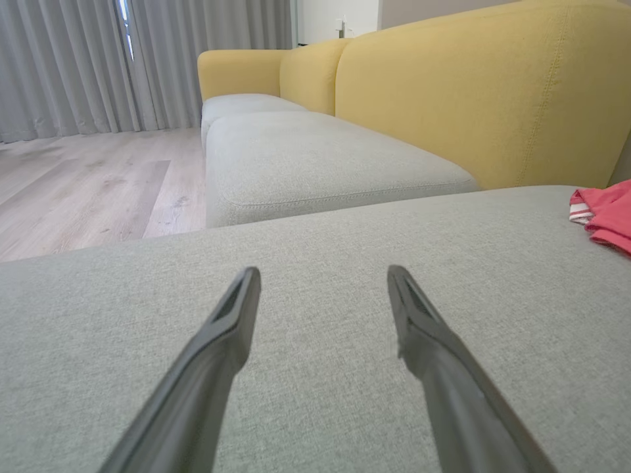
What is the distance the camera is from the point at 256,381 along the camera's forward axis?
16.9 centimetres

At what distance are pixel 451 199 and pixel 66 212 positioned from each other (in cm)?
154.4

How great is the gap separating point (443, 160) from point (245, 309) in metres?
0.772

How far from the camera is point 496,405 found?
0.190 feet

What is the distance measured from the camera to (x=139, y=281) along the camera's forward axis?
25.8 centimetres

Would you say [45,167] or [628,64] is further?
[45,167]

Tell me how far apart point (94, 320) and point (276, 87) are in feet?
8.523

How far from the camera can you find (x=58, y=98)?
2.847 meters

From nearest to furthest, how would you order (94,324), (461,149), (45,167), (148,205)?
(94,324), (461,149), (148,205), (45,167)

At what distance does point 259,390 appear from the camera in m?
0.165

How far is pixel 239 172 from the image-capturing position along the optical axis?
65.0cm

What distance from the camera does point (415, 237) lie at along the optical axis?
312 mm

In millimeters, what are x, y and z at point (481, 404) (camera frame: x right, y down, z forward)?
(32, 32, 59)

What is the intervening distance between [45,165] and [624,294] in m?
2.750

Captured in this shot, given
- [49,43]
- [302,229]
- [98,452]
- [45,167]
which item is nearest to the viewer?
[98,452]

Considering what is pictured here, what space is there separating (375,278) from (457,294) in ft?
0.196

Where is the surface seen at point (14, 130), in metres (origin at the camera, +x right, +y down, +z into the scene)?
(-2.660, -0.943, 2.815)

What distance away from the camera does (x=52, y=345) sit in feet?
0.638

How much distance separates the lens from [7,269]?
0.292m

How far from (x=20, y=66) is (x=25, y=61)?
5.4 cm

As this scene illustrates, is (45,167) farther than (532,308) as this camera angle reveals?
Yes

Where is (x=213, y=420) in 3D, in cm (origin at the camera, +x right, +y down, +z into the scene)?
(-2.1, 3.8, 6.4)

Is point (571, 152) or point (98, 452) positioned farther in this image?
point (571, 152)
